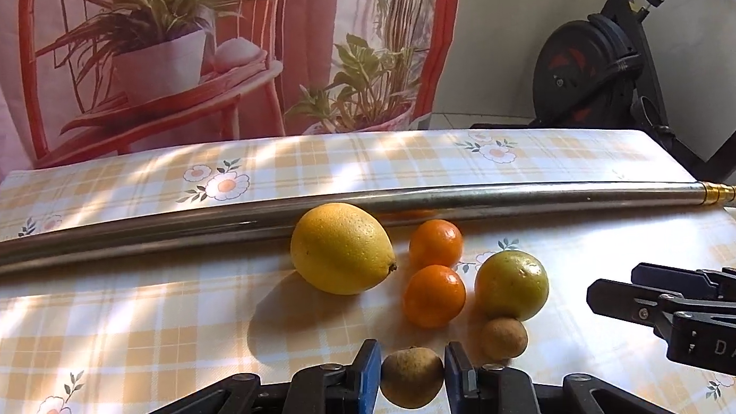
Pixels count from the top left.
Input: As the camera sees it, on which side, right or left, is the yellow lemon seen at [341, 247] free to be touched without a sideways swipe also catching the long metal pole seen at [470, 199]?
Output: left
Input: To tow the yellow lemon seen at [341, 247] farther from the yellow-green round fruit seen at [512, 285], which way should the robot drag it, left or right?
Output: left
